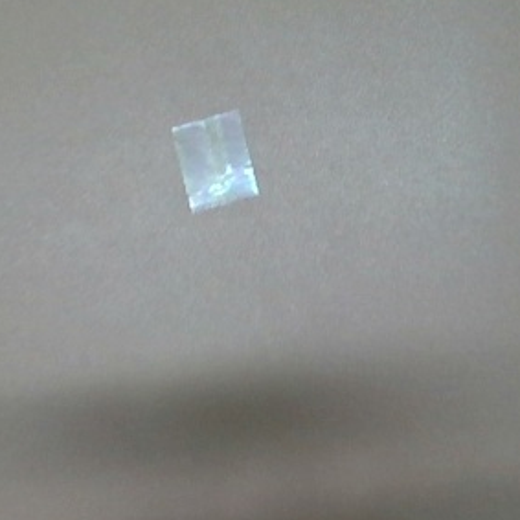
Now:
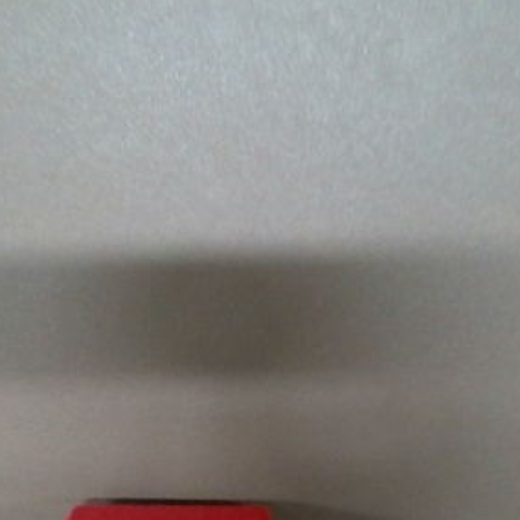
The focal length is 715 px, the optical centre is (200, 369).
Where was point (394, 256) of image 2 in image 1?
[332, 493]
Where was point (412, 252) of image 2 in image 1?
[343, 490]
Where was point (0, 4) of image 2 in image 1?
[71, 374]
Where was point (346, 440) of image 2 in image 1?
out of view
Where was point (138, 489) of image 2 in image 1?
out of view
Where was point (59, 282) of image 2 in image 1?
out of view
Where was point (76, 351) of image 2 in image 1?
out of view
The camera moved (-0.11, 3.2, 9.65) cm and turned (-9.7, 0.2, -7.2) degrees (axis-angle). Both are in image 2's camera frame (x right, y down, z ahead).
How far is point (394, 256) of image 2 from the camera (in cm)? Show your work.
Match in image 1: (332, 493)
Lens distortion: small
Corrected for the turn = (332, 493) rotated by (9.7, -0.2, 7.2) degrees = (318, 386)
Shift in y = 386 - 256 = 130 px
Pixels from centre = 386 - 369 = 17 px
Depth = (focal length * move down - pixels from centre * move ahead) / shift = (715 * 3.2 - 17 * 9.65) / 130 = (2288 - 164.05) / 130 = 2123.95 / 130 = 16.3 cm
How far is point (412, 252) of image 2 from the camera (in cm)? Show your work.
Match in image 1: (343, 490)
Lens distortion: small
Corrected for the turn = (343, 490) rotated by (9.7, -0.2, 7.2) degrees = (330, 385)
Shift in y = 385 - 252 = 133 px
Pixels from centre = 385 - 369 = 16 px
Depth = (focal length * move down - pixels from centre * move ahead) / shift = (715 * 3.2 - 16 * 9.65) / 133 = (2288 - 154.4) / 133 = 2133.6 / 133 = 16.0 cm
